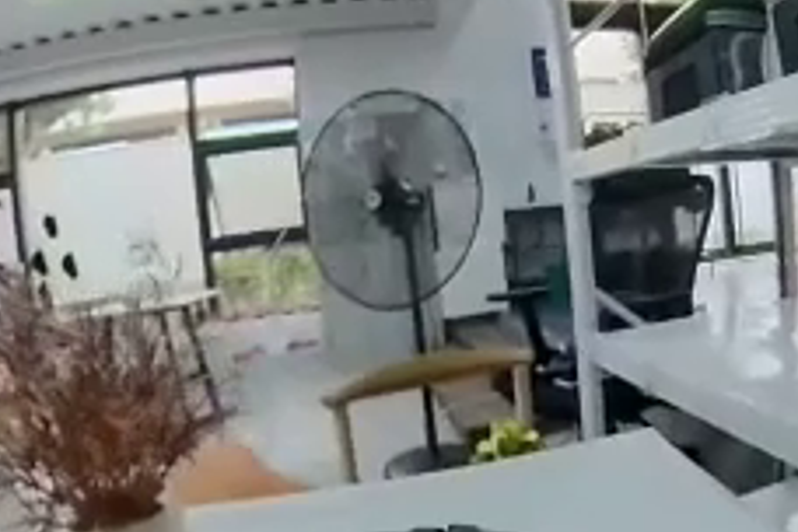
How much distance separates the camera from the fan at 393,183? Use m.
~1.947 metres
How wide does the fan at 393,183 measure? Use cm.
~68.3 centimetres
